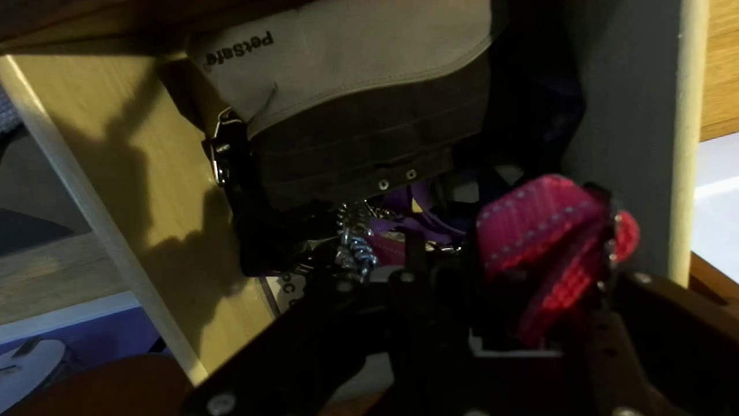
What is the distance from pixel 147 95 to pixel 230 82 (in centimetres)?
7.0

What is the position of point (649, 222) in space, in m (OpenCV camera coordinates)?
(0.162, 0.007, 0.247)

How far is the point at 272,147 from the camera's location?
0.904 ft

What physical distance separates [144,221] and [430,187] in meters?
0.222

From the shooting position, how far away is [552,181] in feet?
0.418

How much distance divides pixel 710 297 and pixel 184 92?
375mm

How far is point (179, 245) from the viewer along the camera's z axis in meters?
0.264

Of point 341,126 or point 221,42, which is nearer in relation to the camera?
point 221,42

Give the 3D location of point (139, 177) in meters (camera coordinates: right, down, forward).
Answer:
(-0.132, -0.019, 0.241)

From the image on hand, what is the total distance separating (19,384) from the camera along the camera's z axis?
892mm

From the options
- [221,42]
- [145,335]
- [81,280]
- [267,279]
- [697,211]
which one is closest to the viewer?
[221,42]

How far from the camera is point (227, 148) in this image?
0.321 metres

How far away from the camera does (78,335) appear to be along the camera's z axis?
1.182 m

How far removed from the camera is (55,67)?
0.199 meters

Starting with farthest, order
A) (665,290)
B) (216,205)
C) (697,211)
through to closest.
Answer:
1. (697,211)
2. (216,205)
3. (665,290)

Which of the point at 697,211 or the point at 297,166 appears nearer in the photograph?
the point at 297,166

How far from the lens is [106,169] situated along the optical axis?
8.46 inches

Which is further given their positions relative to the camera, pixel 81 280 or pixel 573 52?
pixel 81 280

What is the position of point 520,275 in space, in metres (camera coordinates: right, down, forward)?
(0.042, 0.018, 0.120)

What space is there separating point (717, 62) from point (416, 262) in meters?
1.435

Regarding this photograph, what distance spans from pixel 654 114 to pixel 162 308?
0.921 feet

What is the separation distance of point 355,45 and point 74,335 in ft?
4.372

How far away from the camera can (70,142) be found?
19.6cm
